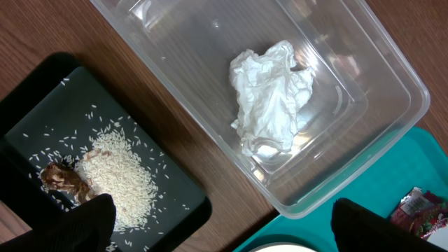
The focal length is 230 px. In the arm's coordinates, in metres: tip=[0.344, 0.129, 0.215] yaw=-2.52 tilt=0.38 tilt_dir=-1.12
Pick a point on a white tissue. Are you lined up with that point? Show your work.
White tissue: pixel (274, 88)
Where the gripper would land: (213, 137)
Offset right in the picture ≈ 0.070 m
Offset up in the picture ≈ 0.063 m
Picture right, in the arm's axes = (cos(yaw), sin(yaw)) = (cos(-2.52), sin(-2.52)) = (-0.813, -0.582)
Picture up, in the arm's axes = (-sin(yaw), cos(yaw)) = (0.582, -0.813)
Move = offset right × picture right + offset up × picture up = 0.070 × (-0.813, -0.582) + 0.063 × (0.582, -0.813) = (-0.020, -0.092) m
Target = tip + move = (0.344, 0.129) + (-0.020, -0.092) = (0.324, 0.037) m
Length of the move = √((-0.020)² + (-0.092)²) = 0.094 m
Lined up (within 0.02 m)? 0.094 ≥ 0.02, so no
